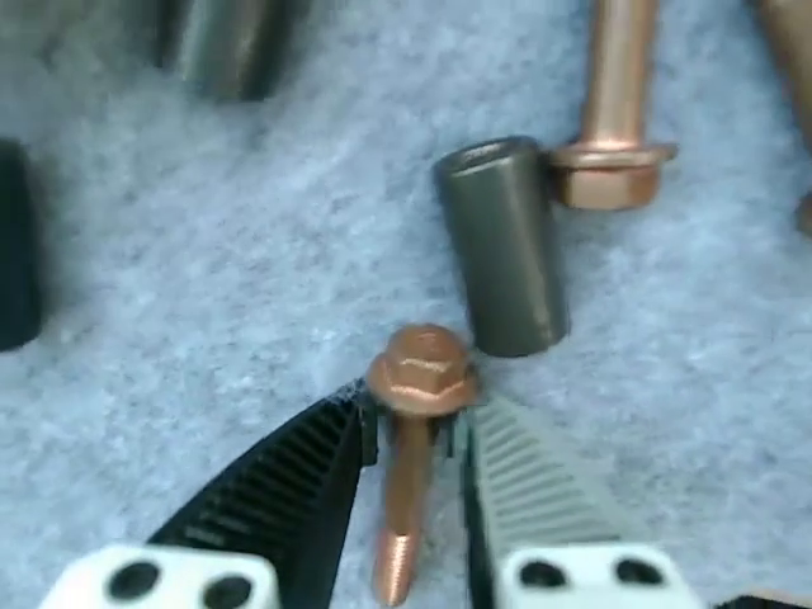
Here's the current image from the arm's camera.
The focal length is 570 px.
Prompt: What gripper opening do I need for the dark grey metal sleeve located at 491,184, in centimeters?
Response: Probably around 1.6 cm.

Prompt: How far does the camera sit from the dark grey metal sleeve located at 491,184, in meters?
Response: Roughly 0.085 m from the viewpoint.

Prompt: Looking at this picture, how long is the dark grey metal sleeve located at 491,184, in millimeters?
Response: Estimated 35 mm.

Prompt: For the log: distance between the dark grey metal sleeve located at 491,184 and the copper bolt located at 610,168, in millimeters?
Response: It comes to 18 mm.

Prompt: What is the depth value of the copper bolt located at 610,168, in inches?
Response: Roughly 3.4 in.

